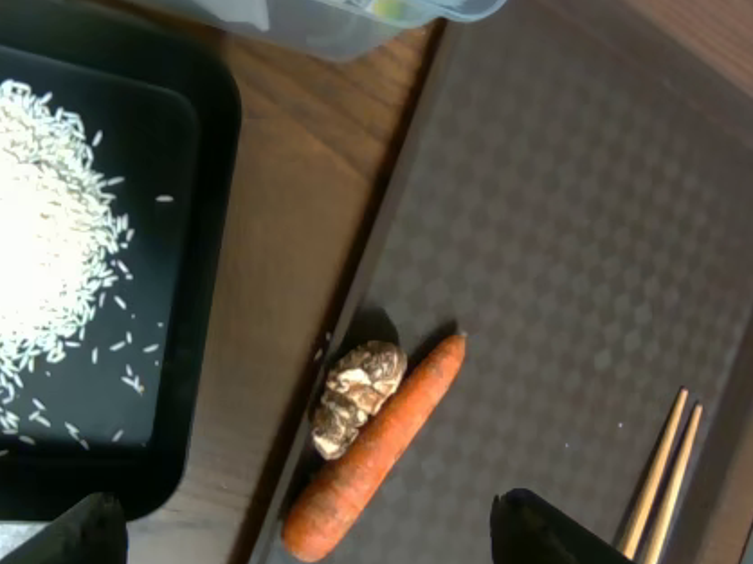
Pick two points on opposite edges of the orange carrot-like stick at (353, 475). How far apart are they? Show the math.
Physical size ≈ 13.4 cm
Edge pixels: (292, 554), (462, 335)
Size in pixels = √((462 - 292)² + (554 - 335)²) = 277 px
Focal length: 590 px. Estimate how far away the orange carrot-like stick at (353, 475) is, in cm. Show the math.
Depth = focal length × physical size / size in pixels = 590 × 13.4 / 277 = 28.5 cm
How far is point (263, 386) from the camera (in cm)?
28.2
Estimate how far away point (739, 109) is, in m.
0.362
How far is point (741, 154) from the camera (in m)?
0.370
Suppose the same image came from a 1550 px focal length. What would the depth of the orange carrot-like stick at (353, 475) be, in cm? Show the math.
Depth = focal length × physical size / size in pixels = 1550 × 13.4 / 277 = 75.0 cm
